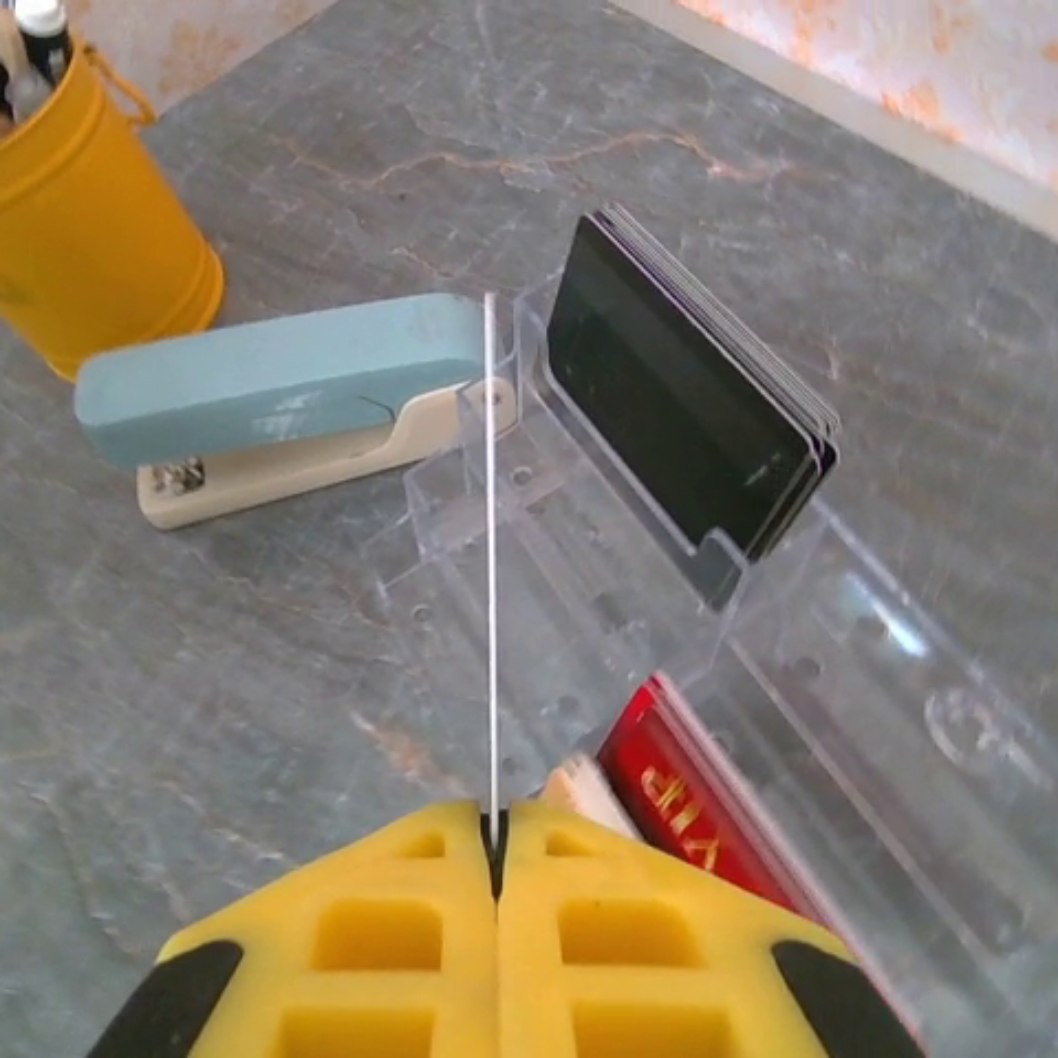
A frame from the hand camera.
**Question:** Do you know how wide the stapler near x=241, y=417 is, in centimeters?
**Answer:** Side to side, the width of the stapler near x=241, y=417 is about 6.5 centimeters.

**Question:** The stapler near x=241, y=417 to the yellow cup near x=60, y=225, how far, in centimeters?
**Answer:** The stapler near x=241, y=417 and the yellow cup near x=60, y=225 are 10.6 centimeters apart.

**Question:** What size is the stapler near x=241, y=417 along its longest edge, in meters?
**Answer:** The true length of the stapler near x=241, y=417, not its pixel size, is 0.134 meters.

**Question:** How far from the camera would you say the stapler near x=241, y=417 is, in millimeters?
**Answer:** From where the picture was taken, the stapler near x=241, y=417 is about 294 millimeters away.

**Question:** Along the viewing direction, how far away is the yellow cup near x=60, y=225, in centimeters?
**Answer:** The depth of the yellow cup near x=60, y=225 is 31.4 centimeters.

